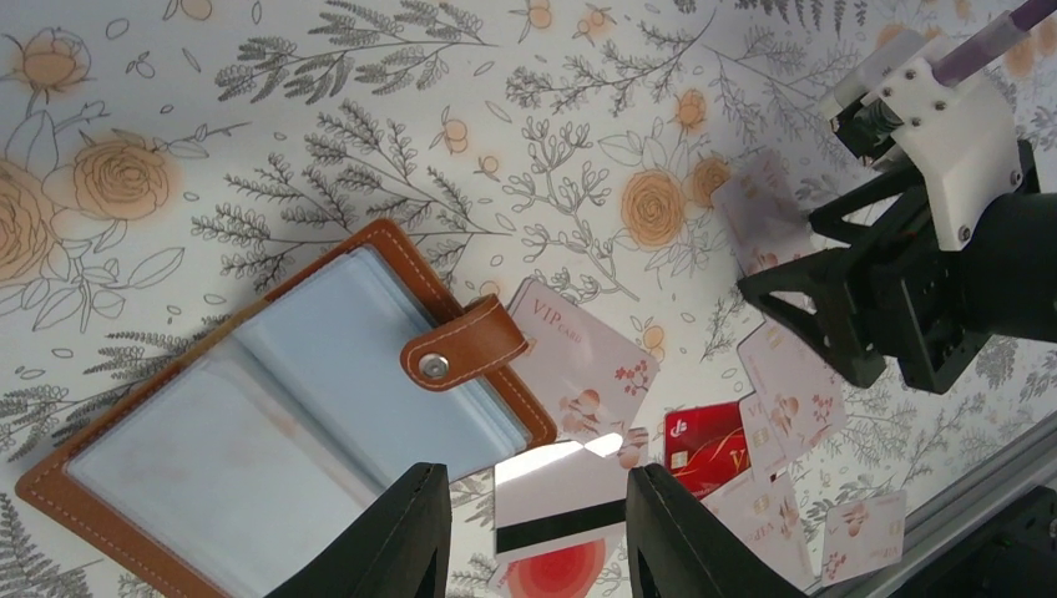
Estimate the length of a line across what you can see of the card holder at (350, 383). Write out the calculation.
Real size: about 15.8 cm
Edge pixels: (118, 561), (501, 306)
Apparent size = sqrt((501 - 118)^2 + (561 - 306)^2) = 460 px
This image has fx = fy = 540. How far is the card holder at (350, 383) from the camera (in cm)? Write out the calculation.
Distance = focal length * real size / apparent size = 540 * 15.8 / 460 = 18.5 cm
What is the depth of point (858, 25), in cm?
32.6
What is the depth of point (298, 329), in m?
0.185
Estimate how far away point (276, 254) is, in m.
0.202
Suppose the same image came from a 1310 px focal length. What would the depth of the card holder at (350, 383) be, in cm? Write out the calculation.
Distance = focal length * real size / apparent size = 1310 * 15.8 / 460 = 45.0 cm
